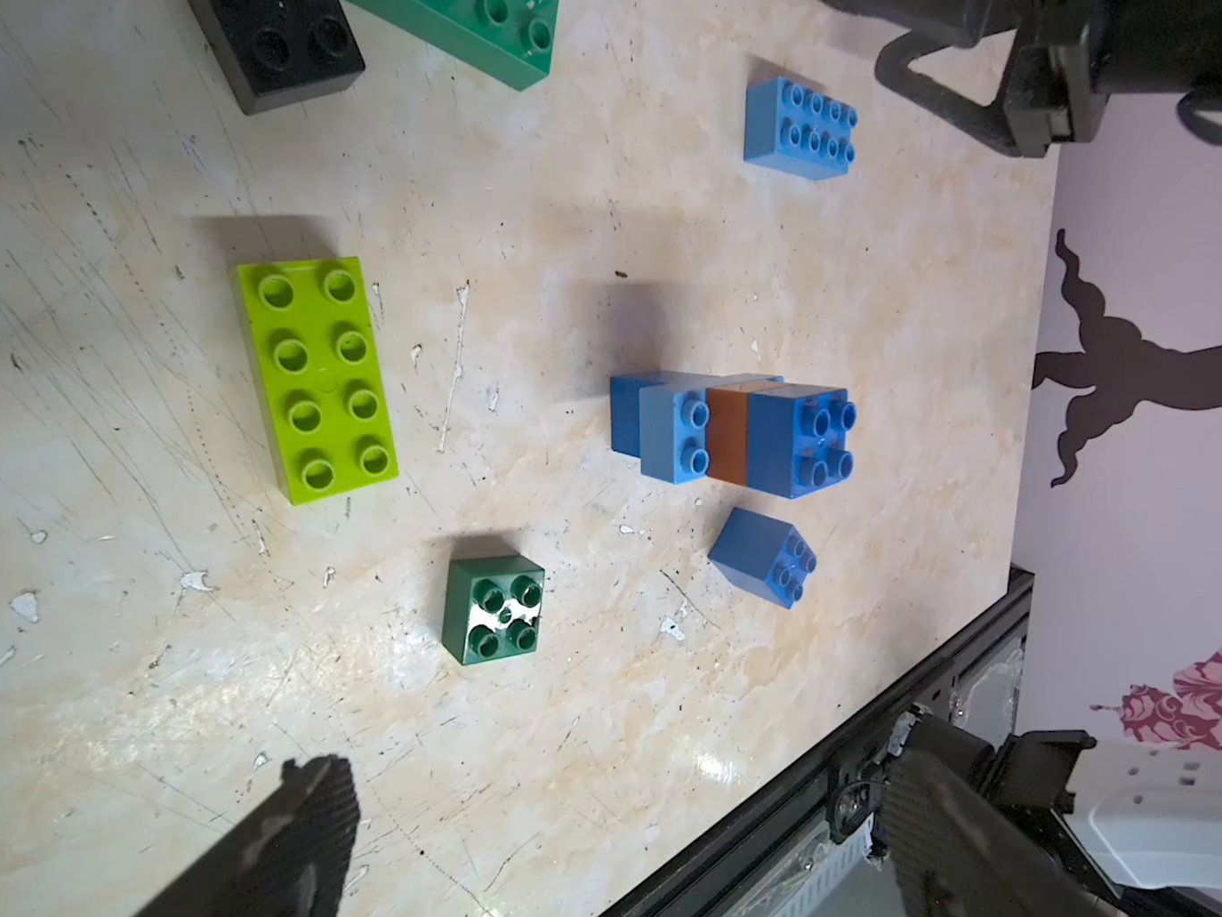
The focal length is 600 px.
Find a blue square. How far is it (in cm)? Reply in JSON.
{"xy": [799, 415], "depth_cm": 19.2}
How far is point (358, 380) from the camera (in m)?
0.177
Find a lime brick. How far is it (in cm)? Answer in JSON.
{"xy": [307, 308], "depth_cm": 16.6}
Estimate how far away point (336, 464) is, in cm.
17.7
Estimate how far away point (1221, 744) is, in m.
0.590
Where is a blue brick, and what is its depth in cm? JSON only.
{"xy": [799, 126], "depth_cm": 28.7}
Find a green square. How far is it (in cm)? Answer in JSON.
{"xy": [496, 593], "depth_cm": 21.8}
